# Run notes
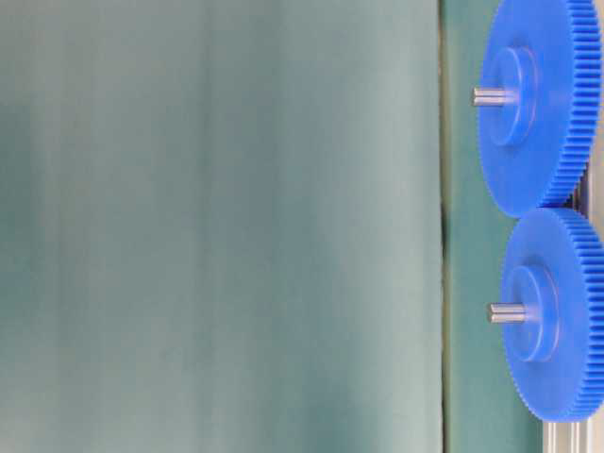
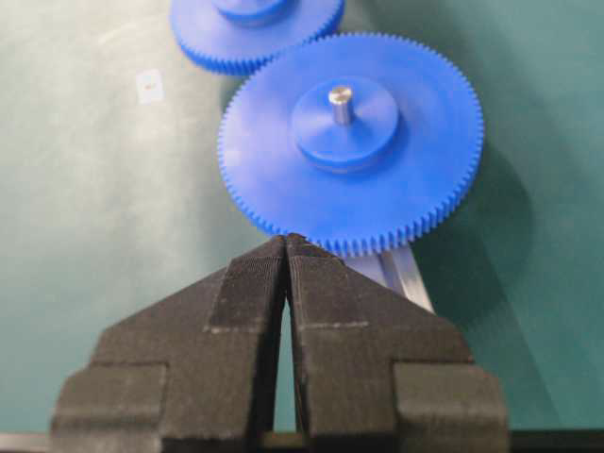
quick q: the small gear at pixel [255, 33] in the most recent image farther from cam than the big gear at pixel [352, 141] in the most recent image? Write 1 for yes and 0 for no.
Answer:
1
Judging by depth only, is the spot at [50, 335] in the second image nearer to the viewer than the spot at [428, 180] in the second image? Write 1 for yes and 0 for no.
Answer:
0
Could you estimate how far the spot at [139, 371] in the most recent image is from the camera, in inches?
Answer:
Estimated at 3.3in.
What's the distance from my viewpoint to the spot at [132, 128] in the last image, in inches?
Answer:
17.5in from the camera.
